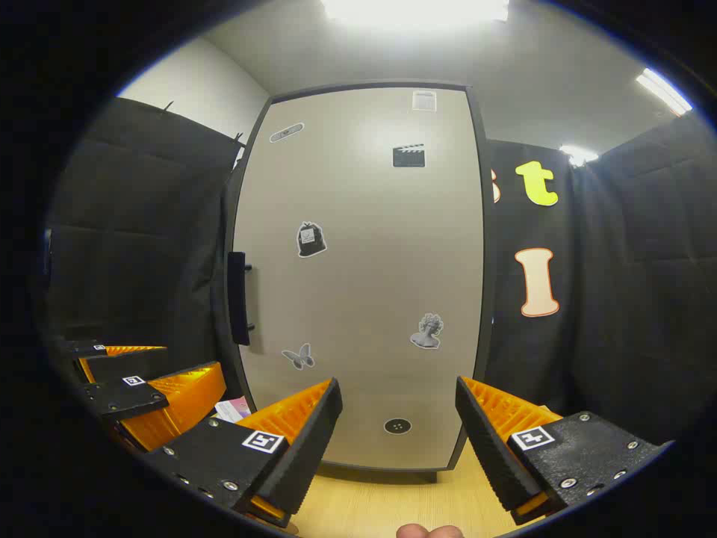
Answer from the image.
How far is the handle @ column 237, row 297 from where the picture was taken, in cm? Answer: 30.7 cm
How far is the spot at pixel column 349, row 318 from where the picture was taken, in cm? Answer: 29.9 cm
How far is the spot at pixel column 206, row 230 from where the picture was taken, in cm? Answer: 97.1 cm
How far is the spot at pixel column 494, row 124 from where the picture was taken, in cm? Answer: 108.3 cm
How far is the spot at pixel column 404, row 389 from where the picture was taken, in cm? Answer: 28.0 cm
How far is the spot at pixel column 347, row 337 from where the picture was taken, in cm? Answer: 30.0 cm
